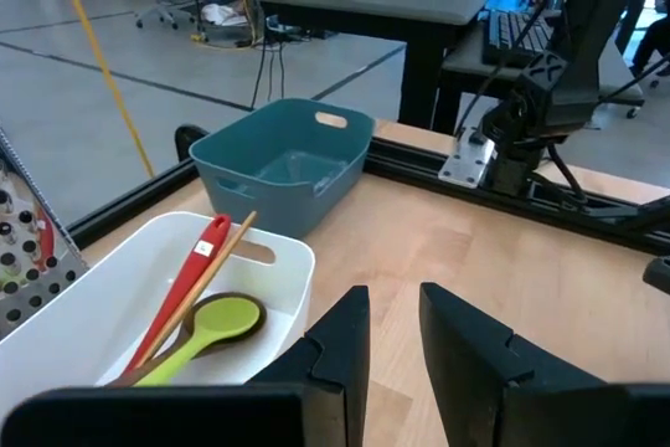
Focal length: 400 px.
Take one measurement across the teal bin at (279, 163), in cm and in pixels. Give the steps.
Physical span ≈ 17.8 cm
Edges: (200, 139), (354, 183)
Span in the image = √((354 − 200)² + (183 − 139)²) = 160 px
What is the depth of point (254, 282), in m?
0.335
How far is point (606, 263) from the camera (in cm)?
42.2
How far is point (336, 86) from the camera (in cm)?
315.2
